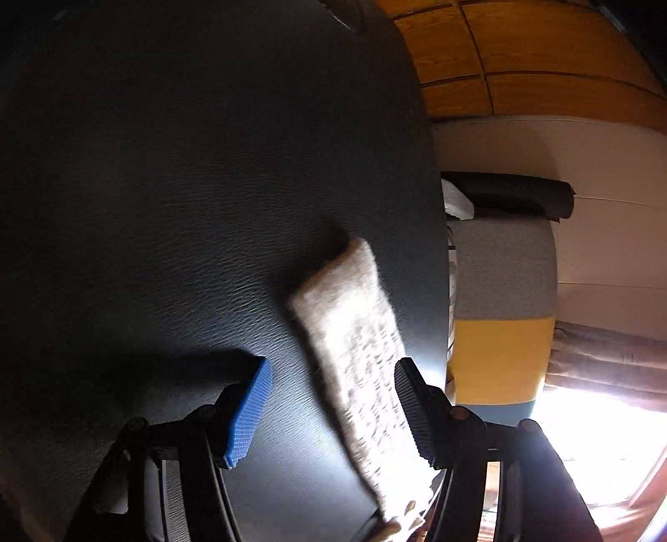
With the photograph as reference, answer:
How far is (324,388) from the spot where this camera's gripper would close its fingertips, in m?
0.056

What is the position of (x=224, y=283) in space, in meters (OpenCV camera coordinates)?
(-0.052, -0.004, 0.116)

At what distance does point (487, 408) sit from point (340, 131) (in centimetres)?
113.9

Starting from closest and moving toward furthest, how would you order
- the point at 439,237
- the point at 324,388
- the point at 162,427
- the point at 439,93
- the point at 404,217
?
the point at 162,427
the point at 324,388
the point at 404,217
the point at 439,237
the point at 439,93

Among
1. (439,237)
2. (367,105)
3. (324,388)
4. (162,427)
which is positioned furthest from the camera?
(439,237)

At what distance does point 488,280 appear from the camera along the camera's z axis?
814mm

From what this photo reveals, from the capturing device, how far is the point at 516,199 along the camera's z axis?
0.742 metres

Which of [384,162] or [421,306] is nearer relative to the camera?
[384,162]

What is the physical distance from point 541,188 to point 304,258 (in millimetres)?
1055

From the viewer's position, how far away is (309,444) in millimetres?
165

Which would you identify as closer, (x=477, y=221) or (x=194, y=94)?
(x=194, y=94)

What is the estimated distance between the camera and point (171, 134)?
0.085 metres

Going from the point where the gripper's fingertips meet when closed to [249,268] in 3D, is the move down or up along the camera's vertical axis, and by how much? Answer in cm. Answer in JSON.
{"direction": "up", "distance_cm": 4.7}

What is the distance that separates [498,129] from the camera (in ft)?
2.709

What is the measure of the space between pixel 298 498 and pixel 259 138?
0.256 meters

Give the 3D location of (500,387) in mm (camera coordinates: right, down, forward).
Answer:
(690, 392, 833)

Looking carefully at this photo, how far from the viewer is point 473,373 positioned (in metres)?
0.879

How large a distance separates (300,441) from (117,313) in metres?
0.142

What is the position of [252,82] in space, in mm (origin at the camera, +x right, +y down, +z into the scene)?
(-49, -130, 114)

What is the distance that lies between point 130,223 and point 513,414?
1282 millimetres

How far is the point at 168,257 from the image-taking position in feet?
0.304

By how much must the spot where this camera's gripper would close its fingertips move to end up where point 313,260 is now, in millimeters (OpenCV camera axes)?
(-12, -55, 33)

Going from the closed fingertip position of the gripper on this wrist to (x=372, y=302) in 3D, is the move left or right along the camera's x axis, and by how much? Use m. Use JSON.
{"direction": "right", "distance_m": 0.032}

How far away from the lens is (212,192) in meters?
0.107

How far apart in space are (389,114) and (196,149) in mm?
262

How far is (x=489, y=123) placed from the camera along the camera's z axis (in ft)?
2.763

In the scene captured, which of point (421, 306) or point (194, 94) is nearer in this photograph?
point (194, 94)
